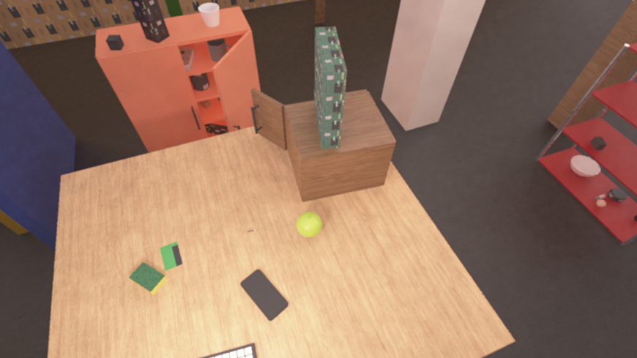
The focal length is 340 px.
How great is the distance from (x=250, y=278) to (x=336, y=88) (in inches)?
23.46

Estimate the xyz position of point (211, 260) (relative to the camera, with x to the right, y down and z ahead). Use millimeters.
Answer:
(-329, 250, 1054)

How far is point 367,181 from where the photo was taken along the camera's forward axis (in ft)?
3.929

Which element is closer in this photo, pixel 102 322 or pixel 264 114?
pixel 102 322

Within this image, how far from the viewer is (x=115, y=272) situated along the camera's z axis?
3.360 feet

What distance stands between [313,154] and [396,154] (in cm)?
130.9

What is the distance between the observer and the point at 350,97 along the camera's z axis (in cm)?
119.5

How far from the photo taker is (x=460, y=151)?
2.248m

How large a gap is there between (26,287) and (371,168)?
177.0cm

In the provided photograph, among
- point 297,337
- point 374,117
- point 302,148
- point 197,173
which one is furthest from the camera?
point 197,173

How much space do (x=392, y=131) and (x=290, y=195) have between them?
1357mm

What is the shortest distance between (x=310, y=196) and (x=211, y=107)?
1106 mm

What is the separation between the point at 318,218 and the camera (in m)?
1.079

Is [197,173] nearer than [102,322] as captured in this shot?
No

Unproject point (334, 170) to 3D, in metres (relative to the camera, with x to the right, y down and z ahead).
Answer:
(0.050, -0.029, 1.095)

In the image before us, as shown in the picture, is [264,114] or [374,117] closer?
[374,117]

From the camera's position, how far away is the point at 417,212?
3.845 ft

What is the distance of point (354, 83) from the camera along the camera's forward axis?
268.1cm

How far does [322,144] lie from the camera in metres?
1.029

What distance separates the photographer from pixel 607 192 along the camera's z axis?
6.724 ft

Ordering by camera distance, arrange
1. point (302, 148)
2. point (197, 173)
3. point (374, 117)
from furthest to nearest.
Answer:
point (197, 173) → point (374, 117) → point (302, 148)

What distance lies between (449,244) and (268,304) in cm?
121.2

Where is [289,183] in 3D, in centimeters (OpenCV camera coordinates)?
(-10.5, 1.5, 124.1)
